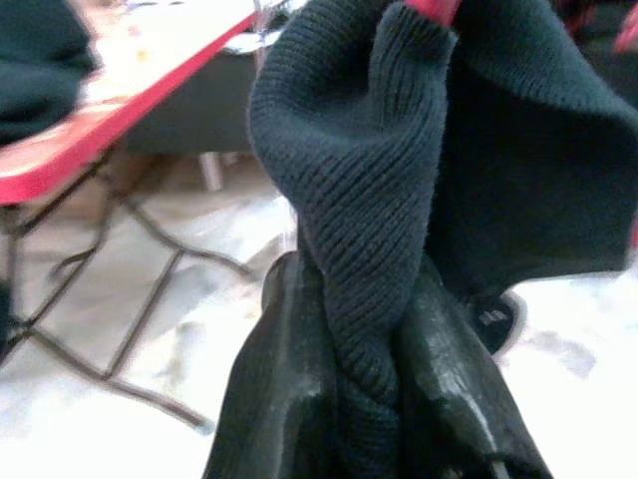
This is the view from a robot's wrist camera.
Give an estimate of the distance between the spot at pixel (x=616, y=413) and the spot at pixel (x=205, y=301). Give it in millimeters.

970mm

distance from camera to the spot at pixel (x=616, y=413)? Give it in millimeters.

822mm

The spot at pixel (x=540, y=70) and the spot at pixel (x=205, y=301): which one is nearer to the camera?

The spot at pixel (x=540, y=70)

Quick one: depth of the spot at pixel (x=574, y=88)? Give it in millimeters.

71mm

